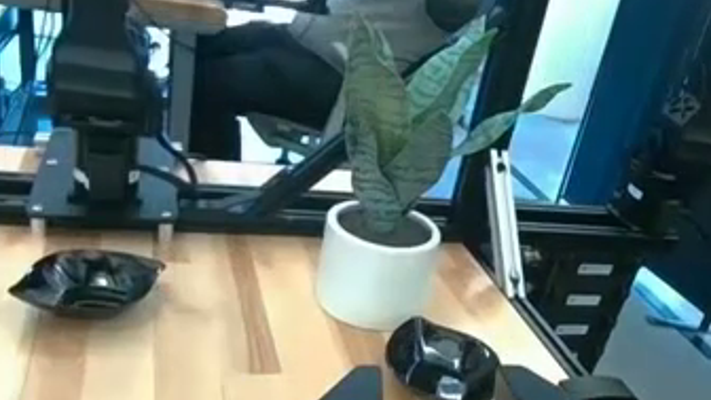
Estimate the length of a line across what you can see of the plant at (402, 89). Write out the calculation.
Actual size ≈ 12.3 cm
Edges: (351, 29), (460, 156)
Size in pixels = √((460 − 351)² + (156 − 29)²) = 167 px
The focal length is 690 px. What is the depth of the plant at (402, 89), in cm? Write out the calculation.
Distance from the camera = focal length × actual size / size in pixels = 690 × 12.3 / 167 = 50.8 cm
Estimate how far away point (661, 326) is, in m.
2.492
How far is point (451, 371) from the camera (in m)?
0.482
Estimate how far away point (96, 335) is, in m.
0.486
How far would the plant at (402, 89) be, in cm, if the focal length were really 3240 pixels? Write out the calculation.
Distance from the camera = focal length × actual size / size in pixels = 3240 × 12.3 / 167 = 238.6 cm
